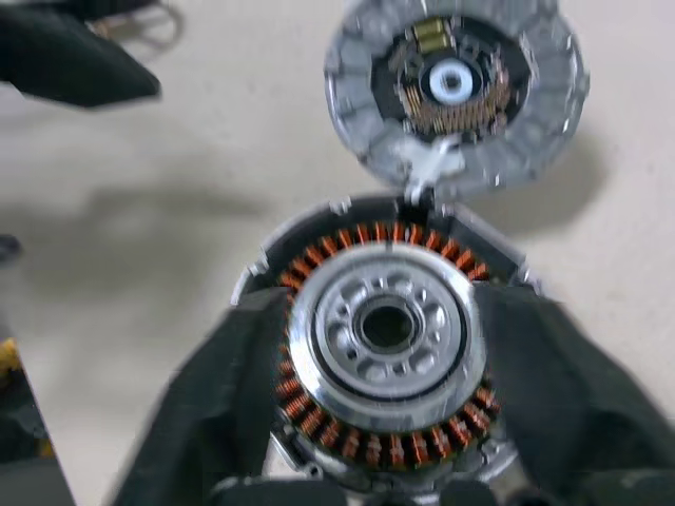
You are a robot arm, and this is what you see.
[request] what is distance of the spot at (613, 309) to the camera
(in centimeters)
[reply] It's about 14.3 centimetres away.
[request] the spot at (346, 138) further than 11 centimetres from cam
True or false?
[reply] true
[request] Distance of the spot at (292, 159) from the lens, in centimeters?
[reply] 19.1 centimetres or so.
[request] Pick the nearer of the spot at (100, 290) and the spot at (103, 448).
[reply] The spot at (103, 448), it seems.
